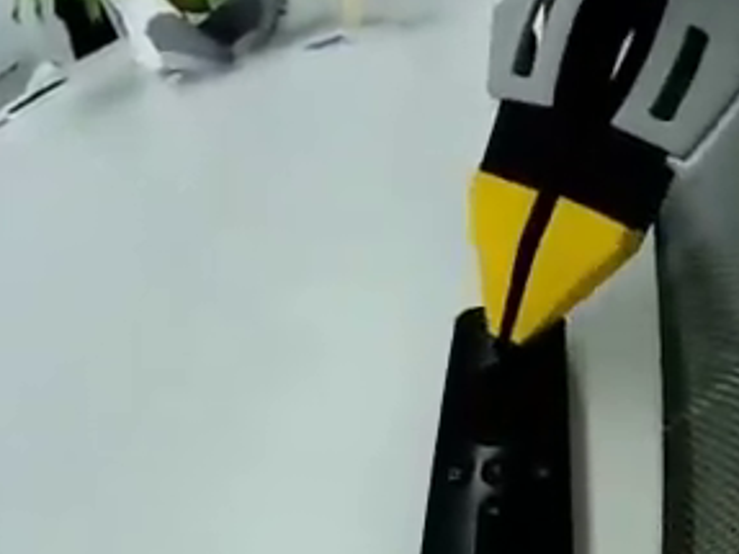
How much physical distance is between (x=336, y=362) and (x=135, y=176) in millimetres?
271

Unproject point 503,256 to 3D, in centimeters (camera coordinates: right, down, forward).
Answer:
(3.8, -0.6, 15.1)

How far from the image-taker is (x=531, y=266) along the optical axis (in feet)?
0.473

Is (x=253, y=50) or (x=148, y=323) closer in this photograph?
(x=148, y=323)

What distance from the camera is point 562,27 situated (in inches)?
5.14

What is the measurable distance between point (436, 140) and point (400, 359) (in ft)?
0.607

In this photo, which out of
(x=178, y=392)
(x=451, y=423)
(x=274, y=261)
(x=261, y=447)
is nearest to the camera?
(x=451, y=423)

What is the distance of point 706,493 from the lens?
13.7cm

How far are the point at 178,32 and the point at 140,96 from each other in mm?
99

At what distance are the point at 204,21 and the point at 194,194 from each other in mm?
400

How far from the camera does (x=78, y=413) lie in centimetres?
20.1

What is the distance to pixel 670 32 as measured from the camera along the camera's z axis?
0.110m

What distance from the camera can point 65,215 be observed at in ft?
1.175

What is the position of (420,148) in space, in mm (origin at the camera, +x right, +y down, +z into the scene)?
(29, -79, 328)

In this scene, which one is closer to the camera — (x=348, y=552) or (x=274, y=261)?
(x=348, y=552)

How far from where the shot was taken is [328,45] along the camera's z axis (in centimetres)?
59.4

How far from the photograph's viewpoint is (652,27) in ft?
0.376

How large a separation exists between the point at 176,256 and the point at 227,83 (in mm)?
320

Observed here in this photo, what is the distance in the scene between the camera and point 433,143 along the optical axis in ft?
1.084

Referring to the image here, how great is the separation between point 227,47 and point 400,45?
191 mm

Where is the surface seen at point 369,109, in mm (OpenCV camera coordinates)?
(-4, -124, 395)

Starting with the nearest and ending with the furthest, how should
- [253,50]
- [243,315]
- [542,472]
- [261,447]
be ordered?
[542,472], [261,447], [243,315], [253,50]

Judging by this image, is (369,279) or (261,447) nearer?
(261,447)
